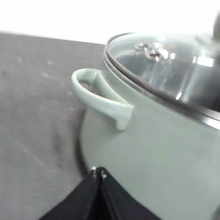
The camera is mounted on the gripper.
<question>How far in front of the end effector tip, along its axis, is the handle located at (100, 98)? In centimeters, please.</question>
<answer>Approx. 7.9 centimeters.</answer>
